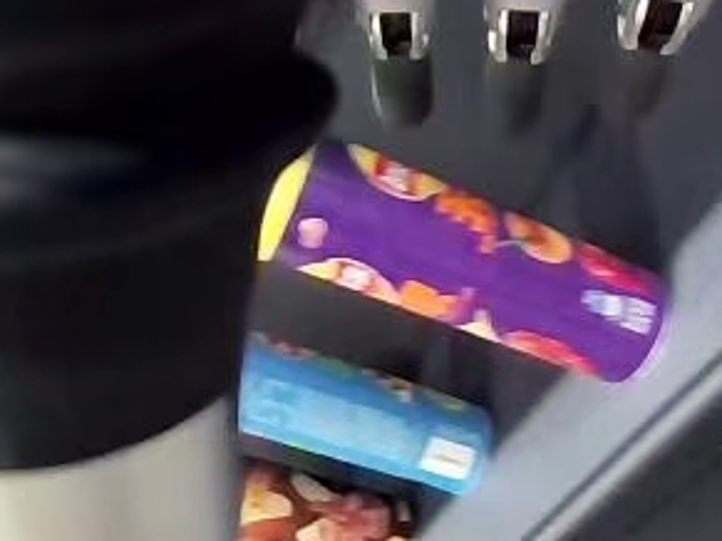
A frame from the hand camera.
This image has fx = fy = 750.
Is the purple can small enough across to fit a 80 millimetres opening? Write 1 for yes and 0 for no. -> 1
